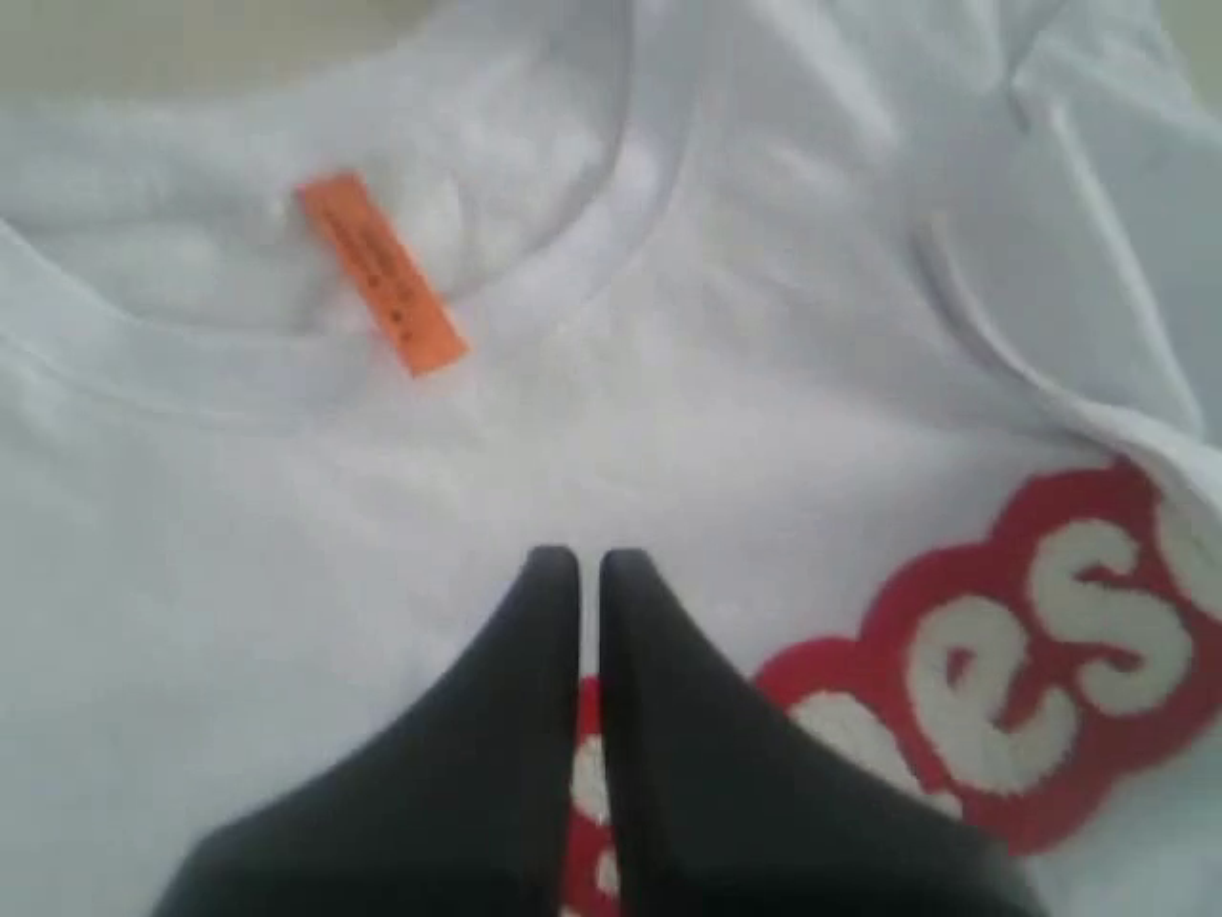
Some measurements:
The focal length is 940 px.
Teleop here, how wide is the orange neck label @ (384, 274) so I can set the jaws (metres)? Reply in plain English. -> The real width of the orange neck label @ (384, 274) is roughly 0.014 m.
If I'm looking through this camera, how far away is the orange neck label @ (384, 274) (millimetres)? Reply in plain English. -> The z-distance from the camera to the orange neck label @ (384, 274) is 197 mm.
